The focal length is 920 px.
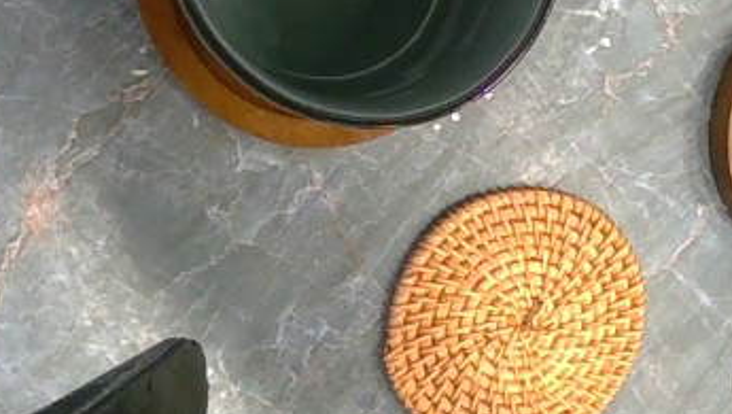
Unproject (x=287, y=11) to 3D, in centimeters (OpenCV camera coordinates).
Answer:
(-2.3, -6.0, 28.9)

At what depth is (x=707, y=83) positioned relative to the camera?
1.084 feet

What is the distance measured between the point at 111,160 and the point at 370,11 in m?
0.093

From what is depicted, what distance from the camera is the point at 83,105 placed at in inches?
11.53

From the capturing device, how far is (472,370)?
32.5cm

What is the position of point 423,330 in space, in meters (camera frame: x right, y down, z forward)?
(0.021, 0.043, 0.319)

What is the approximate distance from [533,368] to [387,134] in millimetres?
102

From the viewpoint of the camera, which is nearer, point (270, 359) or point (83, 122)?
point (83, 122)

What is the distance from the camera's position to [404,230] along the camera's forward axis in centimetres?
31.7

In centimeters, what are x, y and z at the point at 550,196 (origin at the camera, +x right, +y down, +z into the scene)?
(6.6, -0.4, 32.1)

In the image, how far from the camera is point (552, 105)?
1.050 ft

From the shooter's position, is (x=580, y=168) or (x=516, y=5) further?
(x=580, y=168)

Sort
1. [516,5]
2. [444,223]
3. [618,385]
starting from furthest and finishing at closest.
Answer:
[618,385] → [444,223] → [516,5]

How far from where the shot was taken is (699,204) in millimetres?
337

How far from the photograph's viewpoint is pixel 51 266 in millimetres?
299

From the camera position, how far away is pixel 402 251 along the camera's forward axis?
319 millimetres

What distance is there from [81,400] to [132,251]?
18.9 cm

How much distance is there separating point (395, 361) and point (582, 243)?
0.259 feet

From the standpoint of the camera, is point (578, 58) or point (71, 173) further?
point (578, 58)

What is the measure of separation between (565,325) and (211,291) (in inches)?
4.93

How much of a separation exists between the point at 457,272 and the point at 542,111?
2.52 inches

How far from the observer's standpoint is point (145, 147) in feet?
0.978

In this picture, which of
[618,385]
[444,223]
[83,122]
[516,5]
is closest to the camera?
[516,5]
